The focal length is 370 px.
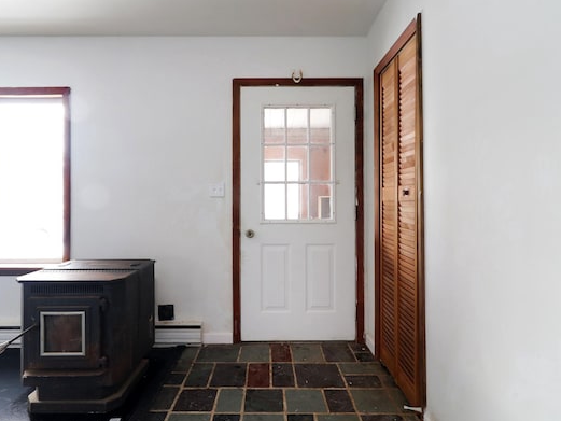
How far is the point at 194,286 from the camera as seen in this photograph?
2948mm

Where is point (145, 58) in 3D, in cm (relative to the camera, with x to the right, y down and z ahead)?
(-109, -123, 292)

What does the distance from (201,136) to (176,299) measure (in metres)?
1.35

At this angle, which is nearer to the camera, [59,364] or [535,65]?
[535,65]

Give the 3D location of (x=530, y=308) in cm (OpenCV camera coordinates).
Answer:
(76, 30, 115)

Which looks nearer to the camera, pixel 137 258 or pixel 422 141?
pixel 422 141

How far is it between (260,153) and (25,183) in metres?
1.98

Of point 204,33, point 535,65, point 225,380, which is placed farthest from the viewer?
point 204,33

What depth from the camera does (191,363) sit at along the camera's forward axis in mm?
2609

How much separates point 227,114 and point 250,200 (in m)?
0.72

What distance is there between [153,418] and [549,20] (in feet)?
7.79

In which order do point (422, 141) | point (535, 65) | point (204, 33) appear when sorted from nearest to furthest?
point (535, 65)
point (422, 141)
point (204, 33)

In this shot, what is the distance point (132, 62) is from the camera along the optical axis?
292 cm

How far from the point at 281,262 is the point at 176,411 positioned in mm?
1337

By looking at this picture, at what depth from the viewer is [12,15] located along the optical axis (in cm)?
255

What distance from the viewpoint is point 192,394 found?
2.19 m

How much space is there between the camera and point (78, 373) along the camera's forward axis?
6.57ft

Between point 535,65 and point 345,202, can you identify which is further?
point 345,202

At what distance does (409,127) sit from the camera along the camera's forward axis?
6.81ft

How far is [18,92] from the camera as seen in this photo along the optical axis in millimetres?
2882

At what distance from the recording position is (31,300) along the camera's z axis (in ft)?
6.60

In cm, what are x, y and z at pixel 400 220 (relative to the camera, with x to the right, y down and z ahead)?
(72, 6, 223)

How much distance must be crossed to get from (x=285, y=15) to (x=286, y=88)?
0.54 meters
